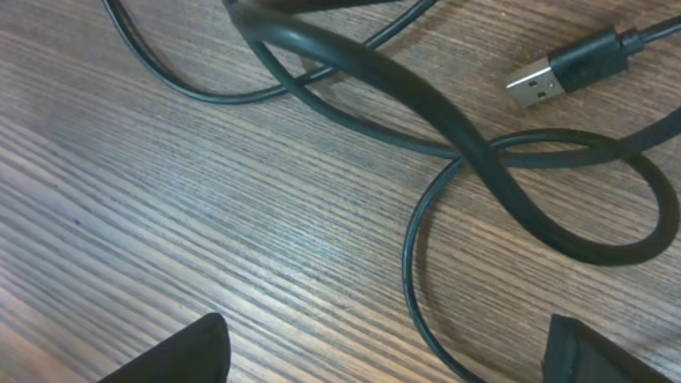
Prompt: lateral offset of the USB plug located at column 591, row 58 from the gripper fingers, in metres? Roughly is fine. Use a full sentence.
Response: The lateral move that lines the hand up with the USB plug located at column 591, row 58 is 0.05m right.

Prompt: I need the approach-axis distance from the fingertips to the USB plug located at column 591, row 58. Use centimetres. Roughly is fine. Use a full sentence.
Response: Looking down the gripper's axis, the fingertips are behind the USB plug located at column 591, row 58 by 4cm.

